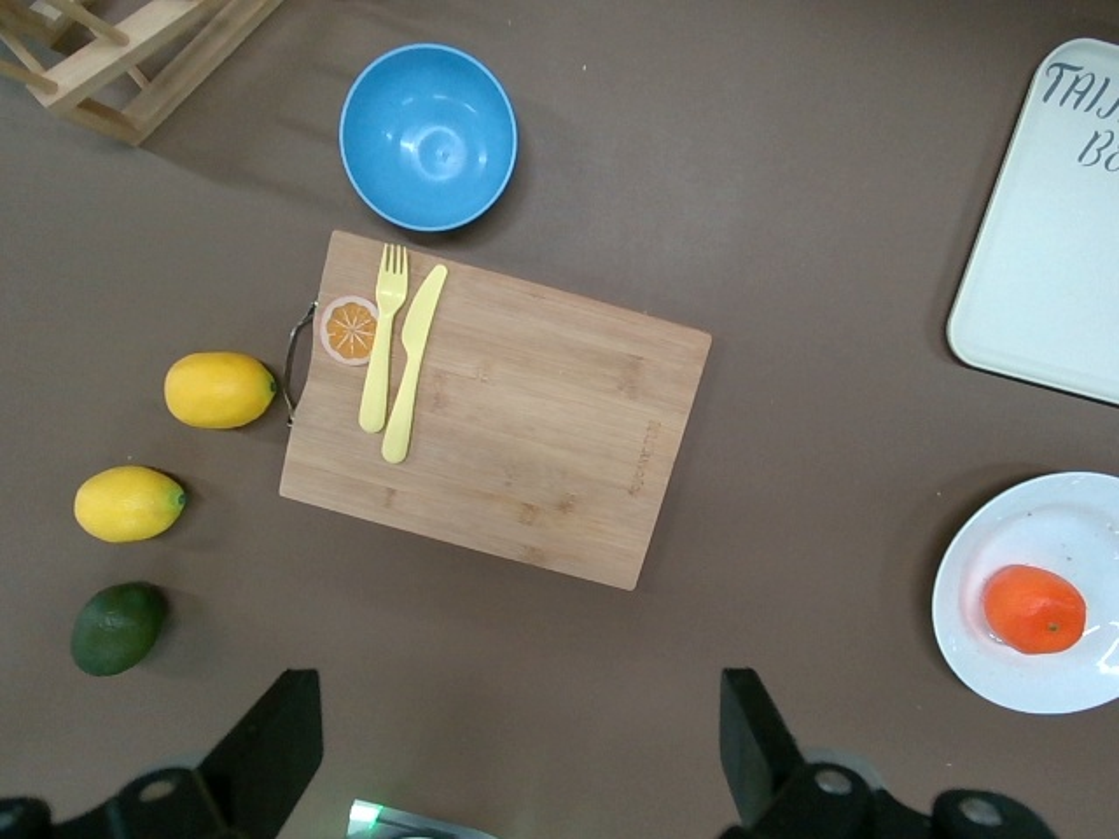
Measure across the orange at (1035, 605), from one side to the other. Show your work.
Physical size ≈ 7.2 cm
Edges: (1014, 649), (1051, 573)
Size in pixels = √((1051 - 1014)² + (649 - 573)²) = 85 px
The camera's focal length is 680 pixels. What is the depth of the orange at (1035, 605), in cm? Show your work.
Depth = focal length × physical size / size in pixels = 680 × 7.2 / 85 = 57.6 cm
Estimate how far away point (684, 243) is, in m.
0.57
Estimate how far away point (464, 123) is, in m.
0.54
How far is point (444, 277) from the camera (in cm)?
56.3
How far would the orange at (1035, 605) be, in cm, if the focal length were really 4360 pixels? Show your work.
Depth = focal length × physical size / size in pixels = 4360 × 7.2 / 85 = 369.3 cm
